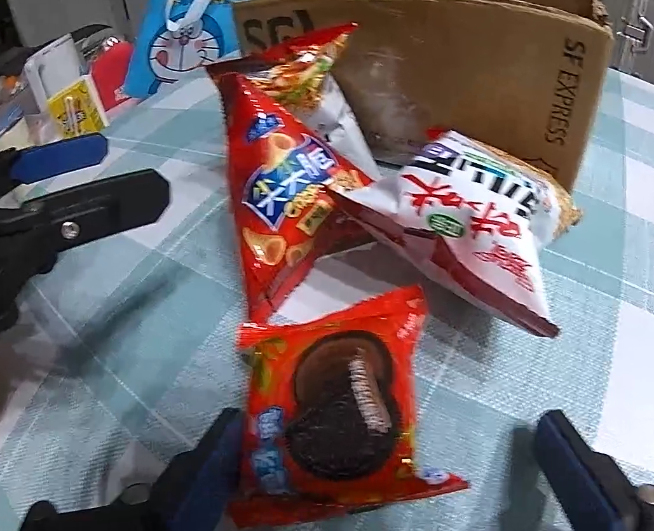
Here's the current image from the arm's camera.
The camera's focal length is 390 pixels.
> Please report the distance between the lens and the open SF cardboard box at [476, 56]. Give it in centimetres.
about 16.0 centimetres
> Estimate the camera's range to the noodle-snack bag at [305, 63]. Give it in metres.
about 0.172 metres
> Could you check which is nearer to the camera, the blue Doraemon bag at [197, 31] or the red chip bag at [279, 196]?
the red chip bag
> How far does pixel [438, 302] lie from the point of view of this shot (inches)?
about 6.5 inches
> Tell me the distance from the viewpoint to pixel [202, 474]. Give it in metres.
about 0.081 metres
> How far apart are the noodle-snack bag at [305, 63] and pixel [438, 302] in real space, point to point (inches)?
about 5.1 inches
